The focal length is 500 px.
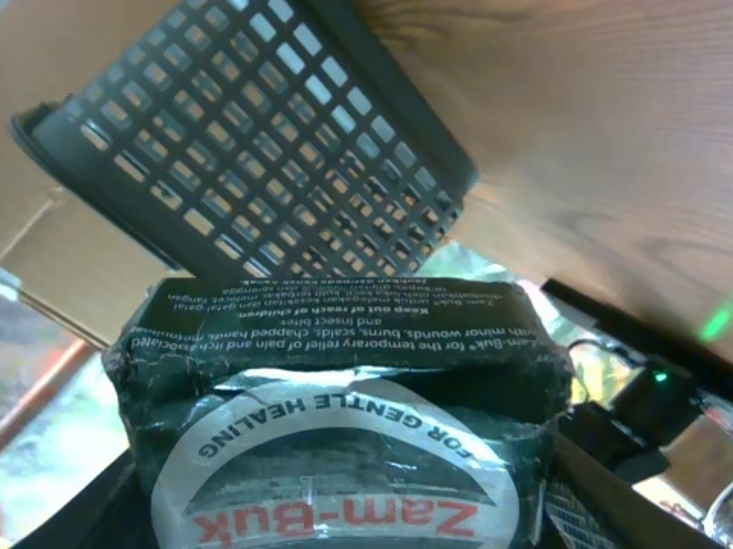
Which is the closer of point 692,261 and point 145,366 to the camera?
point 145,366

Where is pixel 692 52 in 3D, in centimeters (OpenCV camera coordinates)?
(13.7, -9.4, 21.9)

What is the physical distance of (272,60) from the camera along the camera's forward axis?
41.5 cm

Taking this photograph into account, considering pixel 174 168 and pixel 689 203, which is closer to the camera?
pixel 689 203

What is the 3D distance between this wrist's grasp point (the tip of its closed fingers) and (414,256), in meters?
0.457

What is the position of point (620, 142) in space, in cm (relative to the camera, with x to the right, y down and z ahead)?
(15.3, -8.0, 31.2)

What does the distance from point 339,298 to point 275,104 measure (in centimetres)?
38.8

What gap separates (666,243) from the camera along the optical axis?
37.2 centimetres

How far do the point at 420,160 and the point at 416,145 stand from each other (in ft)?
0.053

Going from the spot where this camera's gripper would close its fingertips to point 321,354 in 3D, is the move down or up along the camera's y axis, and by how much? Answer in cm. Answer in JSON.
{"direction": "up", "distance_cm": 2.4}

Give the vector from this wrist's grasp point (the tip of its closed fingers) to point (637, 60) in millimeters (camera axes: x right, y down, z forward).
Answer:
(137, -137, 151)

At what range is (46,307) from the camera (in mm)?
753

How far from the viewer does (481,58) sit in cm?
34.9

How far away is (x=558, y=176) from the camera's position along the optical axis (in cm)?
41.5

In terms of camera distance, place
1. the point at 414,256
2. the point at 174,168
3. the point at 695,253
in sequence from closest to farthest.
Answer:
the point at 695,253
the point at 174,168
the point at 414,256

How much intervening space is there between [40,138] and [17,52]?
1.530 feet

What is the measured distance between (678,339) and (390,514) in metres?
0.545

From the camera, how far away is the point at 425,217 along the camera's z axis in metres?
0.531

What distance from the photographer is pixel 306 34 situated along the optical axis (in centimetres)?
42.0

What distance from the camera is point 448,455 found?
67mm

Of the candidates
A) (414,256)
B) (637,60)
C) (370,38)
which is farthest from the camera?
(414,256)

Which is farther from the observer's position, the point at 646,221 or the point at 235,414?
the point at 646,221

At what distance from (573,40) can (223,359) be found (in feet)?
0.896

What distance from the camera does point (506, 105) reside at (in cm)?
37.9

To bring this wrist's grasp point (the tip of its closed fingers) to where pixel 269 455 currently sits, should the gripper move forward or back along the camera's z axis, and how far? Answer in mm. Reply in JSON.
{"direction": "back", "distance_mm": 29}

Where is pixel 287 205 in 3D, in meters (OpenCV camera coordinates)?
(-0.073, -0.064, 0.453)
